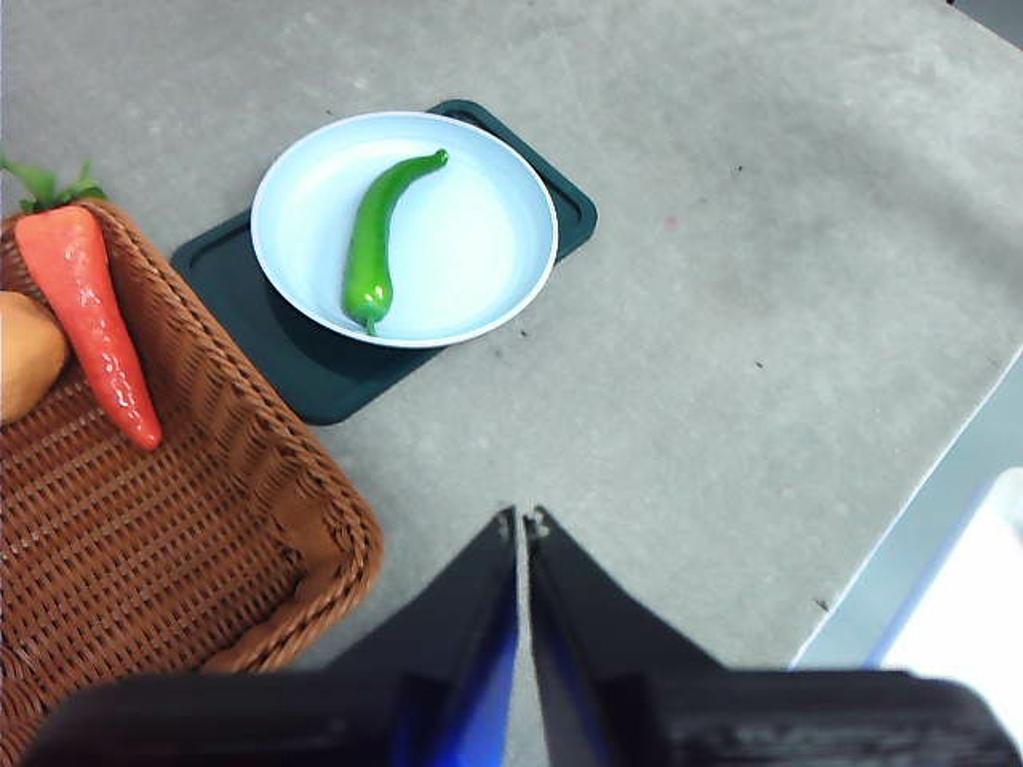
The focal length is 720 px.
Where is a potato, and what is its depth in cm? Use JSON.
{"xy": [34, 344], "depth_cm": 37.6}
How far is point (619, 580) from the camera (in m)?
0.42
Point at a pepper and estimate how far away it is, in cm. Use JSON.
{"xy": [368, 296], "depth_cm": 45.1}
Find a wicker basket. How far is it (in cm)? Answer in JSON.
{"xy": [214, 550], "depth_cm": 38.3}
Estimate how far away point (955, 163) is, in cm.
63.5
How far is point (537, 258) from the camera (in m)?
0.50
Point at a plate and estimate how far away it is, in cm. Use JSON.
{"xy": [473, 227], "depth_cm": 52.2}
